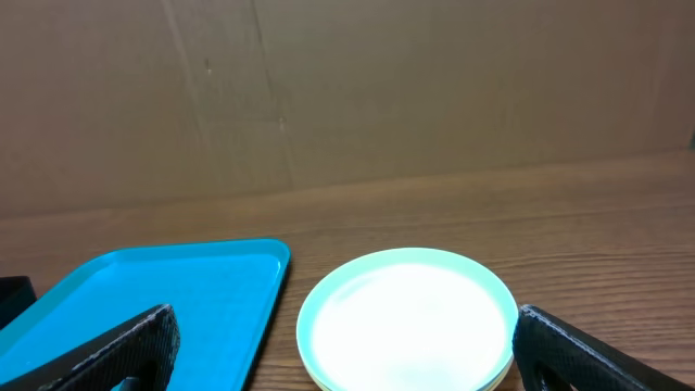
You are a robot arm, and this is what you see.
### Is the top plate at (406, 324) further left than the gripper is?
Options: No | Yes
No

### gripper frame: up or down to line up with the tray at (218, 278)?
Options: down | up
down

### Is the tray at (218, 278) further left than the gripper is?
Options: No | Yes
Yes

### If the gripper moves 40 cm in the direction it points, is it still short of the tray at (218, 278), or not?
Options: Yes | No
No

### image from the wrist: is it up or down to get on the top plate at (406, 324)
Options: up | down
down

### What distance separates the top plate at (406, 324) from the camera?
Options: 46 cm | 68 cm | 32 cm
32 cm

